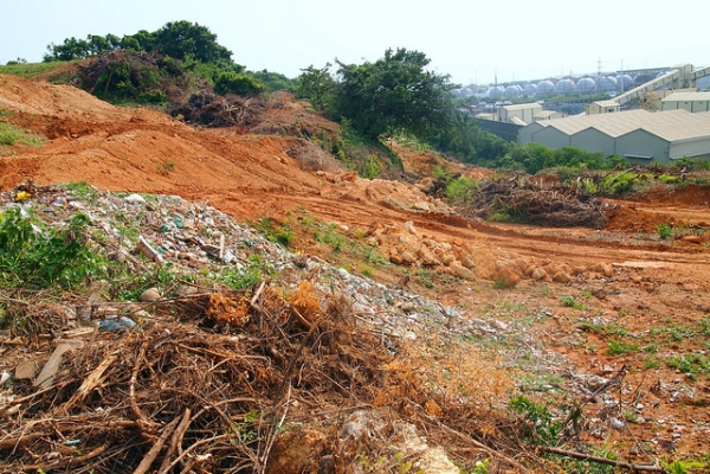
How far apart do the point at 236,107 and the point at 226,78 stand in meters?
4.59

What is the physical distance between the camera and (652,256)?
36.4ft

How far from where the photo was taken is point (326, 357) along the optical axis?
4.89 m

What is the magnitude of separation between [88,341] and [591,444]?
13.5 ft

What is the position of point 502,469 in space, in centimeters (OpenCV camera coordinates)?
(101, 159, 412)

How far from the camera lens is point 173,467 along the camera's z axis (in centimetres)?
363

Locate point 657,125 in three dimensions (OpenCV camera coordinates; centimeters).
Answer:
(1214, -449, 2417)

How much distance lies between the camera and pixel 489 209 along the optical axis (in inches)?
609

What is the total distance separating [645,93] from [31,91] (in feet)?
112

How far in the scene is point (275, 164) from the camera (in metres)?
14.9

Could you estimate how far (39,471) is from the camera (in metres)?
3.44

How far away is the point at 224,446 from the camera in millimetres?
3826

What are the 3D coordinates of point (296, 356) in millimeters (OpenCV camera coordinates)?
(-432, 877, 4438)

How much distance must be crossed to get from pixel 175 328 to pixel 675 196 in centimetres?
1461

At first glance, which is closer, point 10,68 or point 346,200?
point 346,200

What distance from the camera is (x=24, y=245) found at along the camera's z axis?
5.58 m

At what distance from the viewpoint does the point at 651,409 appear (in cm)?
593

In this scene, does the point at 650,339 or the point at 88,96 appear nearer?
the point at 650,339

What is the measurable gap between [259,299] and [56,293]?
1.78 m

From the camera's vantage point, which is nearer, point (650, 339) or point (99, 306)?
point (99, 306)

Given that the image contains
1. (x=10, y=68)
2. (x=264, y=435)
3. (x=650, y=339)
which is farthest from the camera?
(x=10, y=68)

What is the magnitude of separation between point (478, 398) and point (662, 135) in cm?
1999

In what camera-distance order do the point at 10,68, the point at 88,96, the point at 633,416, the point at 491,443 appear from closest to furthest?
1. the point at 491,443
2. the point at 633,416
3. the point at 88,96
4. the point at 10,68
